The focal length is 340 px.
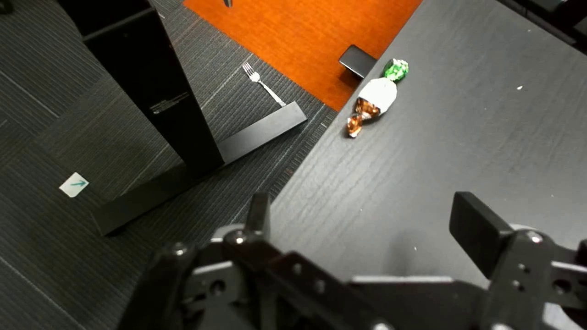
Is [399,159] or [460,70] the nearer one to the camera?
[399,159]

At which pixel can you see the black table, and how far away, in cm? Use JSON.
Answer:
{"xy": [481, 128], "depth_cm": 23.2}

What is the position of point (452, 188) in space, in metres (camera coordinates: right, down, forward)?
(0.101, 0.015, 0.218)

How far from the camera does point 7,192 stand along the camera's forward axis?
36.30 inches

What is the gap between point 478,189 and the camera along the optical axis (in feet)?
0.719

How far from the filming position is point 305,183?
21.0cm

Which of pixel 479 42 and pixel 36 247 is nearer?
pixel 479 42

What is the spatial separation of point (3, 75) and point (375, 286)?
131.2cm

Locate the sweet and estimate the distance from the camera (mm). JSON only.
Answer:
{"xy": [378, 96], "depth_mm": 216}

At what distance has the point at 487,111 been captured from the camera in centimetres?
23.6

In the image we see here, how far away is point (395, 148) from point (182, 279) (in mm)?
166

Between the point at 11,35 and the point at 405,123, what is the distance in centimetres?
130.4

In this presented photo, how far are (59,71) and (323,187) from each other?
113.4cm

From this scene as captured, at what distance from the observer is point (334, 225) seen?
0.203 meters

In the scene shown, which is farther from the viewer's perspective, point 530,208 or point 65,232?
point 65,232

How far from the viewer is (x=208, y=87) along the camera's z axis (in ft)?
3.427

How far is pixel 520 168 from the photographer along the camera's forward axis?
22.6 cm

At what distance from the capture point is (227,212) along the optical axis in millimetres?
941

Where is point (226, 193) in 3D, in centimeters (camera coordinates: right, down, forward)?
(-19.7, 8.0, 95.5)
